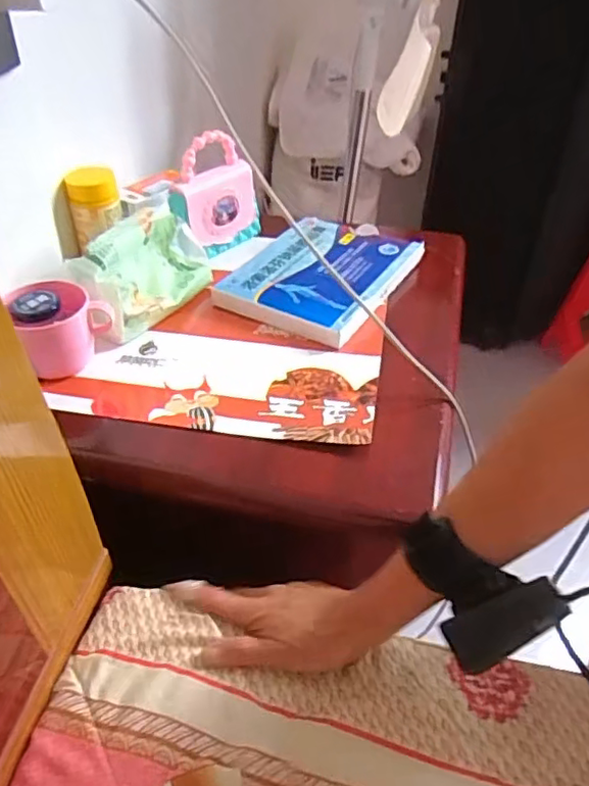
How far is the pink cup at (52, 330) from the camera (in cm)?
56.0
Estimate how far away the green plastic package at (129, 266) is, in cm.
60.7
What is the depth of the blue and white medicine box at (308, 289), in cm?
65.9
